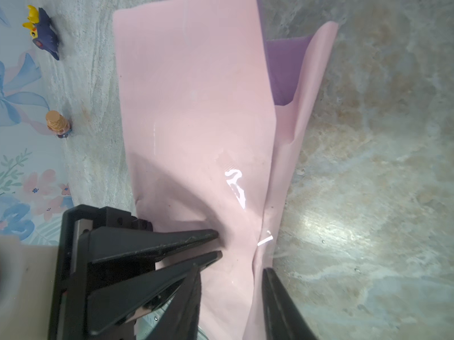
fingertips to the creased pale pink wrapping paper at (212,144) along approach axis:
2.0 in
the creased pale pink wrapping paper at (212,144) horizontal side vs hand:
Left
